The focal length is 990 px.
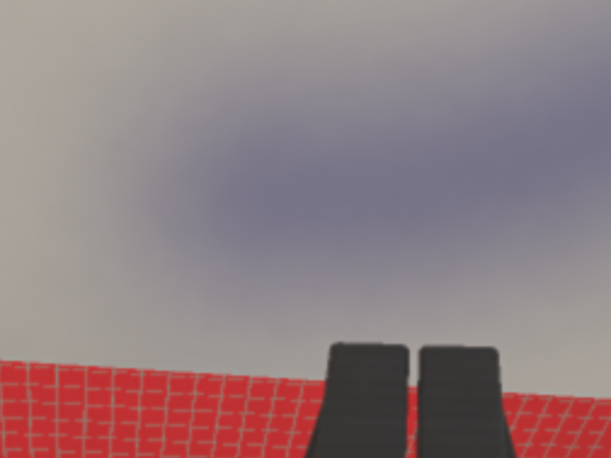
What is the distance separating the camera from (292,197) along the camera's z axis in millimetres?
334

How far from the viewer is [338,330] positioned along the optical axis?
379mm

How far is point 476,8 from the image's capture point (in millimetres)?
287

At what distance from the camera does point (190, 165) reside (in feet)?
1.06

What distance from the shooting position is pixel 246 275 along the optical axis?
35.8 cm

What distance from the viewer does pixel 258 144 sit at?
0.32 m

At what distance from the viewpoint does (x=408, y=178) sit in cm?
32.9

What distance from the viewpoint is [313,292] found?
1.196ft
